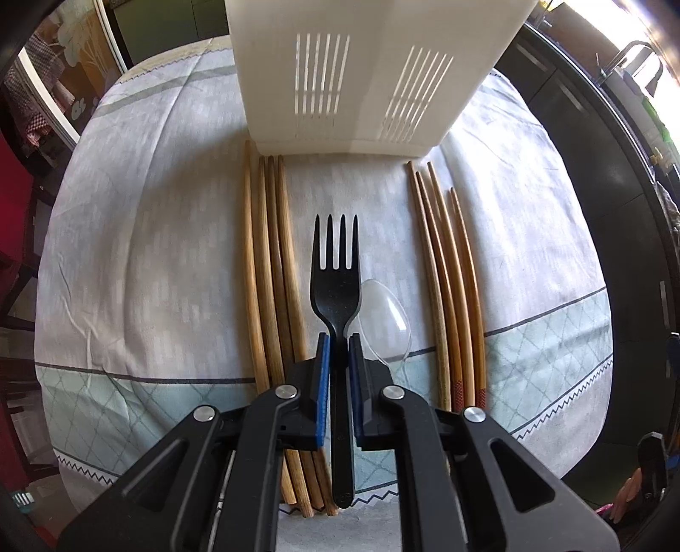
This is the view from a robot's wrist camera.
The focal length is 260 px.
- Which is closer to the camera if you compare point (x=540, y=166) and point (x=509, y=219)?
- point (x=509, y=219)
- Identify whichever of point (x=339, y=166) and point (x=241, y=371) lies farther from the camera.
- point (x=339, y=166)
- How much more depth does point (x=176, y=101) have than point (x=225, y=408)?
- 47 mm
